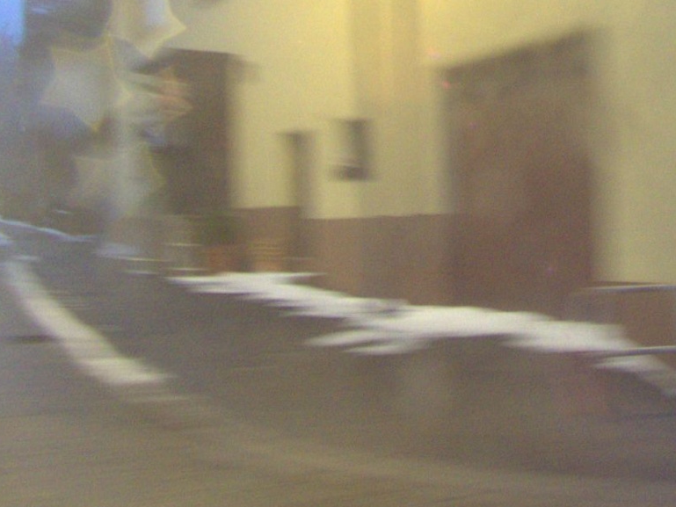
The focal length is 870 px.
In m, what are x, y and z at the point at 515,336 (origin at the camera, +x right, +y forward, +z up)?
(1.54, 7.46, -0.70)

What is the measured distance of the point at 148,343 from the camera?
8719 mm

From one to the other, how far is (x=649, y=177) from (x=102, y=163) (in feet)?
60.3

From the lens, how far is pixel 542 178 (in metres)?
7.76

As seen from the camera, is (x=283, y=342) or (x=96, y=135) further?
(x=96, y=135)

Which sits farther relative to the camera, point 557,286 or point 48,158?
point 48,158

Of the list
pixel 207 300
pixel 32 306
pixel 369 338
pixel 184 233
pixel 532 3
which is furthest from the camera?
pixel 184 233

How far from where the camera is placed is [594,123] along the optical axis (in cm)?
696

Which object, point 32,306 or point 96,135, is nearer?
point 32,306

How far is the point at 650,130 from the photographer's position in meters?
6.29

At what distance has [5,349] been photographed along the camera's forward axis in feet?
29.3

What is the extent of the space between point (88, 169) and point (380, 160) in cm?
1461

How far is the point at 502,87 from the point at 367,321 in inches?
102

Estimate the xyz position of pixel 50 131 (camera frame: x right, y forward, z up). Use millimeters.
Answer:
(-7807, 26054, 3309)

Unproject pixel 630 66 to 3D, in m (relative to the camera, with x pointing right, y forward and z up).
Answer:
(2.27, 6.43, 1.40)

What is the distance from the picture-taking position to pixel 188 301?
1061cm

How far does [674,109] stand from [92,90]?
72.3 ft

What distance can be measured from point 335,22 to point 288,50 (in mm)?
1267

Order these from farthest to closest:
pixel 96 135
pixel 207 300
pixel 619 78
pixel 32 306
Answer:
pixel 96 135, pixel 32 306, pixel 207 300, pixel 619 78

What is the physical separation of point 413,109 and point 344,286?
2.42 meters

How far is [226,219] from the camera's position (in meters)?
12.7

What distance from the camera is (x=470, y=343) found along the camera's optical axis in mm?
7448

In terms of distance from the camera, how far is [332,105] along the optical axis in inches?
422
